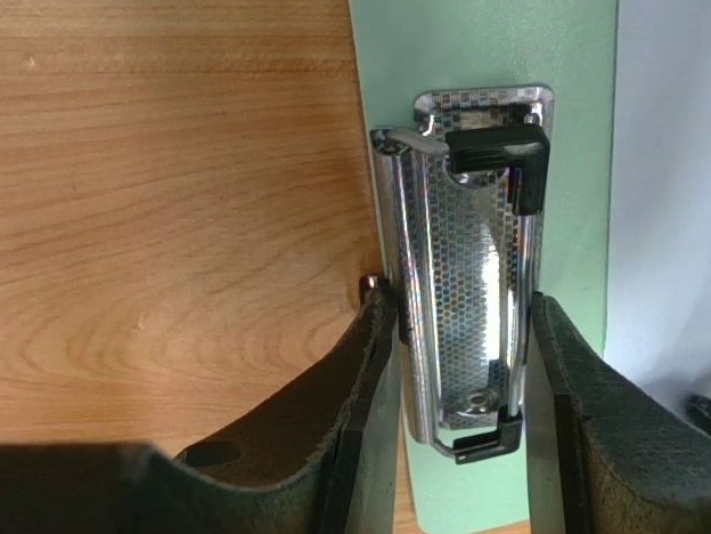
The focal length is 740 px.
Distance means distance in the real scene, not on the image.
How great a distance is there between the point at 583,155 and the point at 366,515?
8.0 cm

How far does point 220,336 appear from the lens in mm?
156

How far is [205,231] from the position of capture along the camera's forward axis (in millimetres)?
136

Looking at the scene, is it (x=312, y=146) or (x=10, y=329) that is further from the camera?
(x=10, y=329)

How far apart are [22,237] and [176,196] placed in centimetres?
2.6

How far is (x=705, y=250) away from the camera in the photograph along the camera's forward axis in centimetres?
15.7

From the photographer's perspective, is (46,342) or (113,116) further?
(46,342)

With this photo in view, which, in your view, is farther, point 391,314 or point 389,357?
point 391,314

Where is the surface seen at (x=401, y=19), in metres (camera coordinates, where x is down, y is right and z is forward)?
(-0.037, 0.007, 0.110)

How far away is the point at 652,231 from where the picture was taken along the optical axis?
5.89 inches

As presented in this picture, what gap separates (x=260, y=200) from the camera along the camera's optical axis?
13.3 centimetres

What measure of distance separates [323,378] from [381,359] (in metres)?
0.011

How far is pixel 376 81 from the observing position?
116 mm

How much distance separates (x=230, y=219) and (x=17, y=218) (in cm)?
3.3

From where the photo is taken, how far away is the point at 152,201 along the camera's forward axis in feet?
0.427

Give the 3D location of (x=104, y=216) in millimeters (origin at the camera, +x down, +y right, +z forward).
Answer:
(-9, -41, 131)

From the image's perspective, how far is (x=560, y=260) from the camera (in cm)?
15.2

